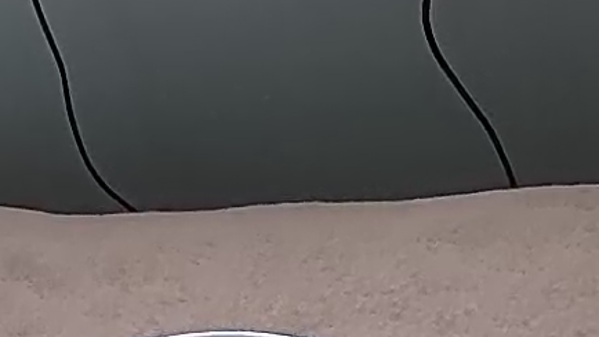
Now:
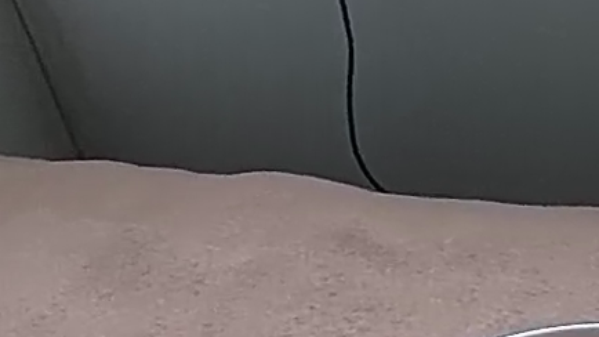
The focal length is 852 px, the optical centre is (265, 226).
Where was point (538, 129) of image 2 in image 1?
[253, 125]
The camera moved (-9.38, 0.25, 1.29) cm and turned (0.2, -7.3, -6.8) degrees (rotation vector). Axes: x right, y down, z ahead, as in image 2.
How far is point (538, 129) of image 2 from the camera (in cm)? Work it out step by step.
Match in image 1: (253, 125)
Lens distortion: too large to triangulate
Depth ≈ 46.3 cm
